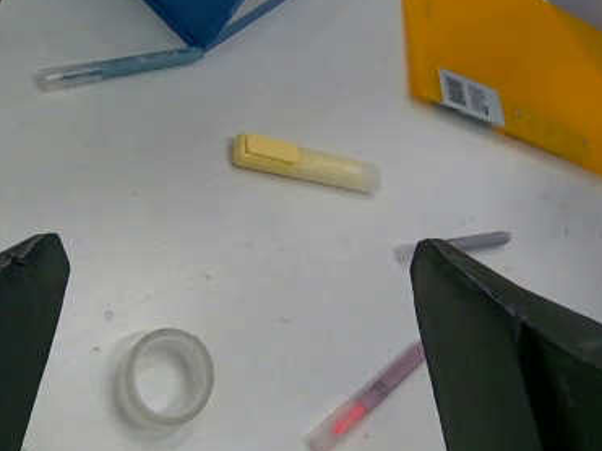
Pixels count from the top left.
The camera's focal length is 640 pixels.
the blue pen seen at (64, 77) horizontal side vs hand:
Left
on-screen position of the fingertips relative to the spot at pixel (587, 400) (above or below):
Above
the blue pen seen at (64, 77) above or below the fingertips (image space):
Above
